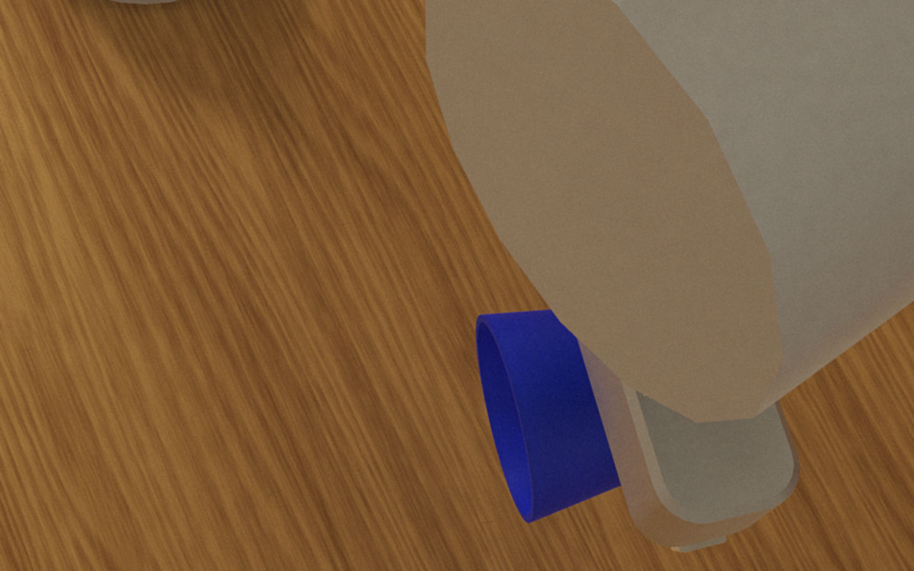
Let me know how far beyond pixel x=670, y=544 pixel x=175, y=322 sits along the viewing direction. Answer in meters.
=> about 0.201 metres
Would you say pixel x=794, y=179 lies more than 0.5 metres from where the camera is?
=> no
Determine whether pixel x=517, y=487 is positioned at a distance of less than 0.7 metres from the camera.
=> yes
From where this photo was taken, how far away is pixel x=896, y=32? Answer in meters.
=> about 0.220 metres
